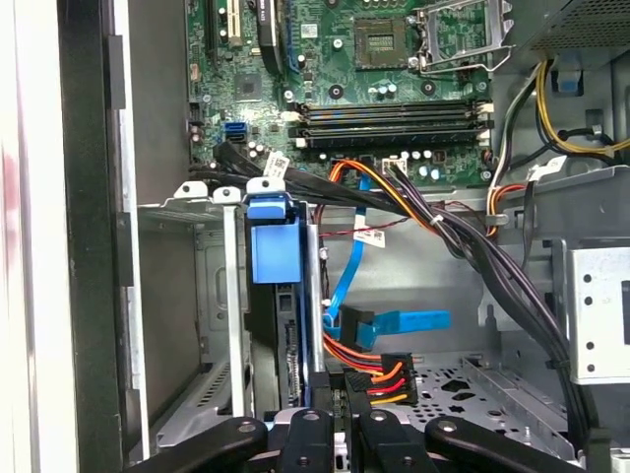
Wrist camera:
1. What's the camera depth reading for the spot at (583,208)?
213 millimetres
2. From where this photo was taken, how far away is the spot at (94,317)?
160 millimetres
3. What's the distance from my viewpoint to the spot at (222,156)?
271 millimetres
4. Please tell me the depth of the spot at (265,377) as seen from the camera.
181 millimetres
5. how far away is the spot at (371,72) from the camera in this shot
316 millimetres
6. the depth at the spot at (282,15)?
258 millimetres
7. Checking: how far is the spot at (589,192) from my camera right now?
206 millimetres
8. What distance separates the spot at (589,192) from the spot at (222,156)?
222 millimetres
